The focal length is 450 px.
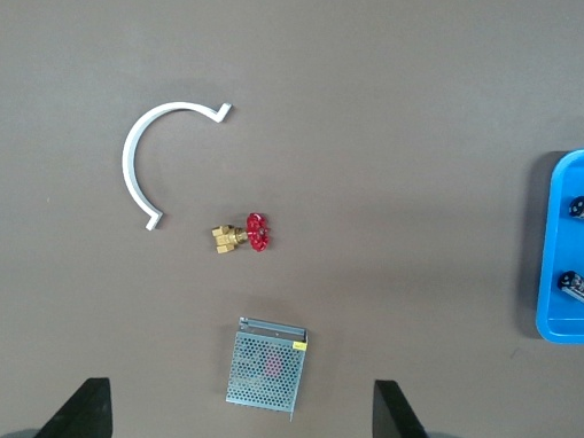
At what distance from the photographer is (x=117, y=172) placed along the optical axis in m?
0.61

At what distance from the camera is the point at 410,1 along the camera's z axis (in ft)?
1.90

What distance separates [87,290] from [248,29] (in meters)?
0.43

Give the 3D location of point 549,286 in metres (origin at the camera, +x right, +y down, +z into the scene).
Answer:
(0.342, 0.090, 0.602)

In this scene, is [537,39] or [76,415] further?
[537,39]

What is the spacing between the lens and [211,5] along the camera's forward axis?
57.7cm

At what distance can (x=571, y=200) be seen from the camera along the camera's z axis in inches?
24.32

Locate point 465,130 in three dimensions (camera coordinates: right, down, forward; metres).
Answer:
(0.229, -0.117, 0.605)

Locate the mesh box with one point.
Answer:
[266,367]

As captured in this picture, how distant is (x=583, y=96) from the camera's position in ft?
1.97

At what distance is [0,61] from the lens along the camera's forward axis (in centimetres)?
58.3

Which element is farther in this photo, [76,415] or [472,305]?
[472,305]

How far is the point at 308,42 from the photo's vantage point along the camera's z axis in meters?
0.59

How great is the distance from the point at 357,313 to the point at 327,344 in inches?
2.52

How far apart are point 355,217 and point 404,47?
229 millimetres

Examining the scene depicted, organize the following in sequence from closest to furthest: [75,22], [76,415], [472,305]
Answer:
[76,415]
[75,22]
[472,305]

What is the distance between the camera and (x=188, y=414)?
0.66 meters

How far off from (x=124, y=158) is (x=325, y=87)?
11.07 inches
